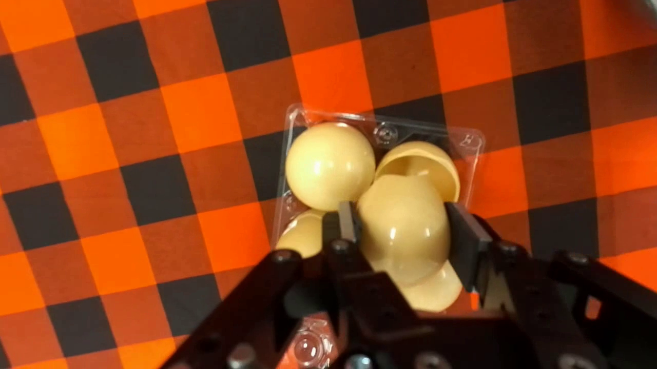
depth from camera for the pale eggshell located at (405, 241)
No need to be exact. Answer: 15 centimeters
Which one is less deep in the scene, point (81, 19) or point (235, 343)? Answer: Point (235, 343)
Between point (501, 248) and point (267, 304), which is nearer the lens? Answer: Point (267, 304)
depth from camera for point (381, 353)
No need to be exact. Answer: 8 centimeters
depth from camera for point (91, 18)
No need to be exact. Answer: 22 centimeters
